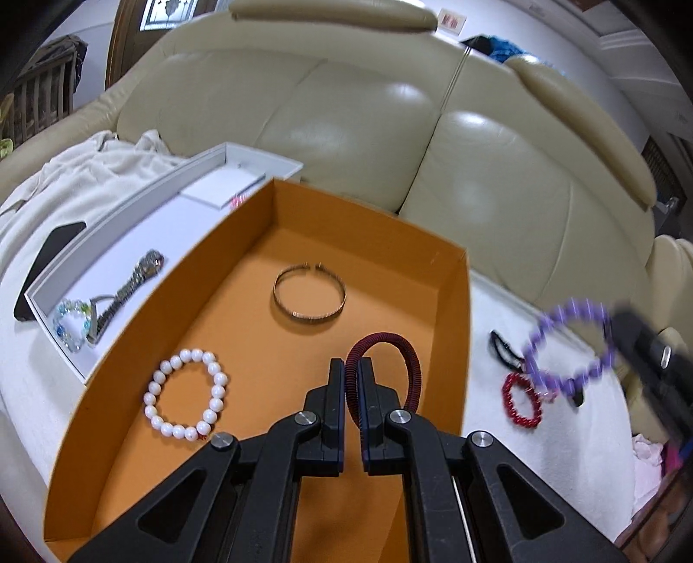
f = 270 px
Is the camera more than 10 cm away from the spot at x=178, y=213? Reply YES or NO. YES
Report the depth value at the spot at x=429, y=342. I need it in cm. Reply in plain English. The spot at x=429, y=342 sits 23.0 cm from the camera.
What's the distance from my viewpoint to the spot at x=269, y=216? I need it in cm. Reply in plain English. The spot at x=269, y=216 sits 25.8 cm from the camera.
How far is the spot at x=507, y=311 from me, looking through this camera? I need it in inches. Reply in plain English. The spot at x=507, y=311 appears at a camera distance of 12.7 in.
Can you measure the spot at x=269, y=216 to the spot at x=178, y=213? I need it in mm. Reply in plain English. The 3D distance between the spot at x=269, y=216 and the spot at x=178, y=213 comes to 118 mm.
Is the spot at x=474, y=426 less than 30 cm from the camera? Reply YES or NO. YES
